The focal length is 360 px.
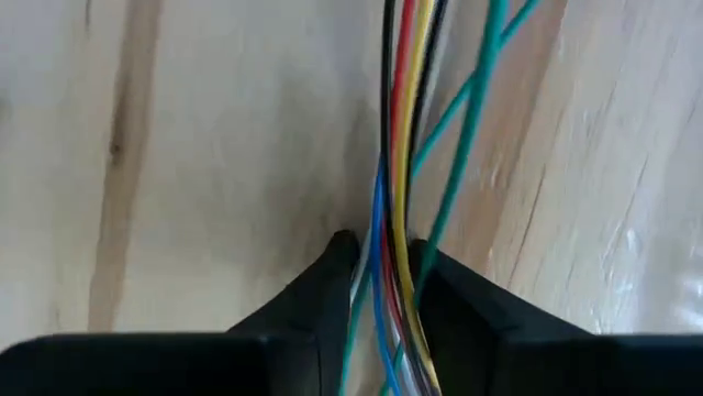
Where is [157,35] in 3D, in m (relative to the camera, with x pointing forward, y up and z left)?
(0.082, 0.038, 0.045)

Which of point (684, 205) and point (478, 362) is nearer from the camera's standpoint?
point (478, 362)

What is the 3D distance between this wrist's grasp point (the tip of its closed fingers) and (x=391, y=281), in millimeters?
13

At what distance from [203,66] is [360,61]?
0.037m

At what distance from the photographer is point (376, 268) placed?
98mm

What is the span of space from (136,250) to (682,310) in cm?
15.7

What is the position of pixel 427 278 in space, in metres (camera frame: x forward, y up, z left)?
(0.087, -0.019, -0.019)

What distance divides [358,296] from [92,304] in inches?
2.93

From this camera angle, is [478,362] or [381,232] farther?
[381,232]

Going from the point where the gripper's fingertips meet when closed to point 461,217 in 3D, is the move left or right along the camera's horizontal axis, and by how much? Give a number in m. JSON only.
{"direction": "right", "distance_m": 0.020}

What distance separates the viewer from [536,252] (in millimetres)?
100

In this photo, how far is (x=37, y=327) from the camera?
100 millimetres

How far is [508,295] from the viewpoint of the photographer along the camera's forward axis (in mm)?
71

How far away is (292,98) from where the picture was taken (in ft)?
0.285

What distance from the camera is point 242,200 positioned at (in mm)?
93

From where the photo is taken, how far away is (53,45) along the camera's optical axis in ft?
0.269

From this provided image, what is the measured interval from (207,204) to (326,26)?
53 mm

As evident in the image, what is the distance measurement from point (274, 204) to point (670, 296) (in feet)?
0.385

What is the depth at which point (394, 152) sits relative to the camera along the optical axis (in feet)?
0.282

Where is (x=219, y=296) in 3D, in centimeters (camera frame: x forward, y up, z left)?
(9.9, -2.7, 3.7)

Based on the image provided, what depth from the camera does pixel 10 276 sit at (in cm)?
9.5

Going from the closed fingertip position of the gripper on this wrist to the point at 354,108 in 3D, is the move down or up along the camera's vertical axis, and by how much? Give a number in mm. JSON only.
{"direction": "up", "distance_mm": 41}

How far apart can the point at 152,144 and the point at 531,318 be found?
0.301 ft

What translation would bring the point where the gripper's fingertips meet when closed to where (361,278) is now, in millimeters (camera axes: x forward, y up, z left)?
(-9, -4, 8)

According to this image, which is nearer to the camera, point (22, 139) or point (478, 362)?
point (478, 362)
